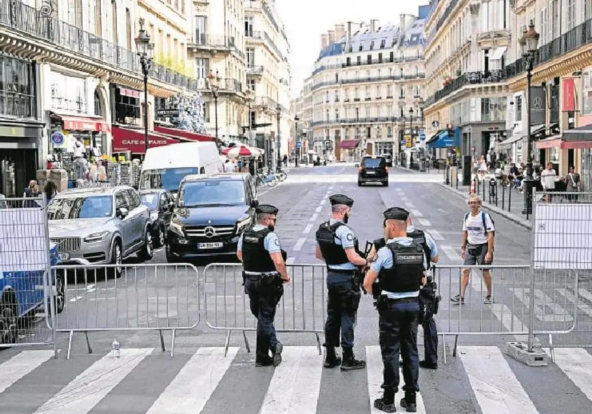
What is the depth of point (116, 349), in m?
9.344
